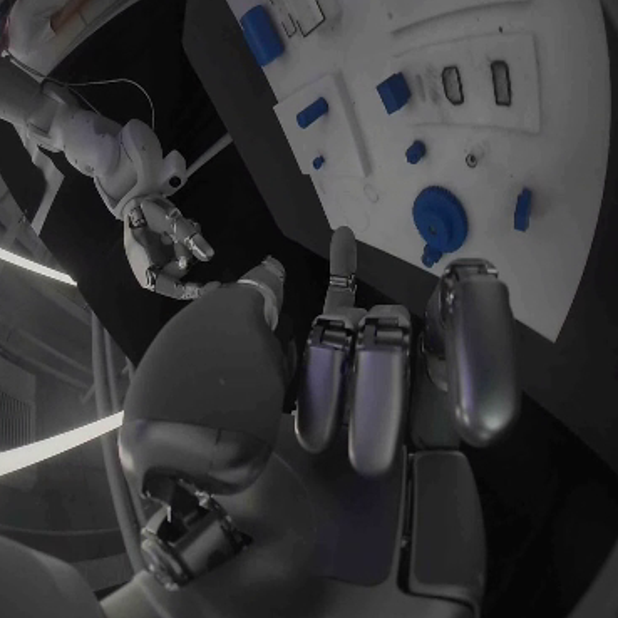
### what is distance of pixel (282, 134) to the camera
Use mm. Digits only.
356

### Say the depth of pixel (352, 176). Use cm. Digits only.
28.2

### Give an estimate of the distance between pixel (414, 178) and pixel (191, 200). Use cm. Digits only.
114.1

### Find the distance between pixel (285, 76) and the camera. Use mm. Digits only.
238

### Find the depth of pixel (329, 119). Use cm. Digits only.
22.4

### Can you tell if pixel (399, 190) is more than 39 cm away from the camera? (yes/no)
no

